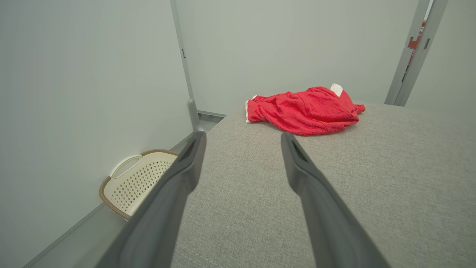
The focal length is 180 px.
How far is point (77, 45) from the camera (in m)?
0.432
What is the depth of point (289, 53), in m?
0.775
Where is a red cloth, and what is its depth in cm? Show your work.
Position in the image: (308, 112)
Edges: (246, 116), (364, 107)
Span in the image = √((364 − 246)² + (116 − 107)²) = 118 px
Physical span ≈ 25.7 cm
Distance = focal length × physical span / span in the image = 180 × 25.7 / 118 = 39.2 cm
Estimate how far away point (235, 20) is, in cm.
79.4
